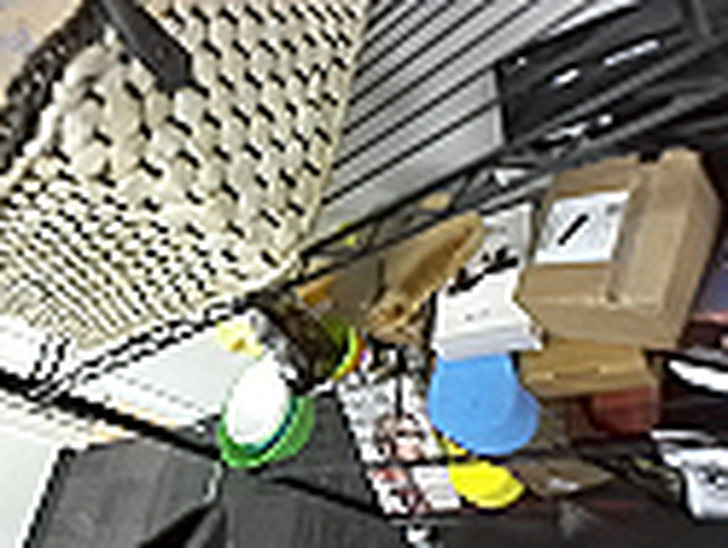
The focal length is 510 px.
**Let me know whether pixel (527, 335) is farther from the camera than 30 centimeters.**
Yes

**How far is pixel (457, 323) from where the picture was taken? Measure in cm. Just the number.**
63.5

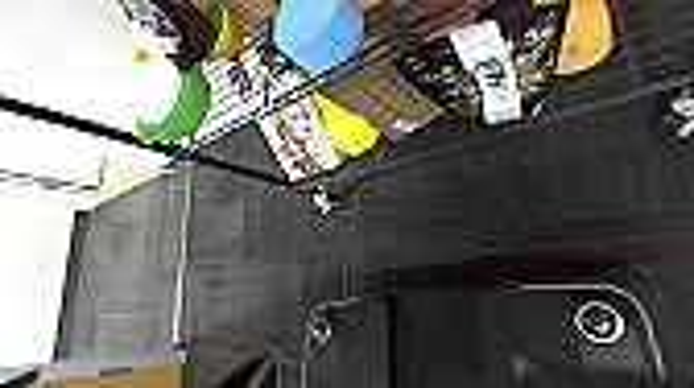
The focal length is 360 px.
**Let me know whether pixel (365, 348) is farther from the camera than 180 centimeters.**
No

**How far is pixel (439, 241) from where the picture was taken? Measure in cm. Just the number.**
100.1

